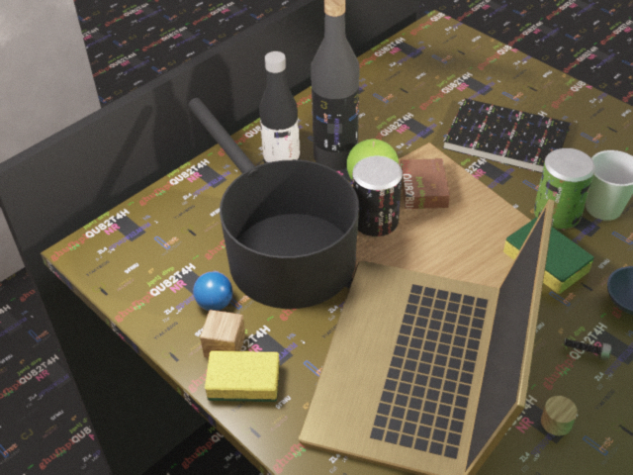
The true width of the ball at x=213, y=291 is 0.2ft.
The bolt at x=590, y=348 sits 3.8ft from the camera.
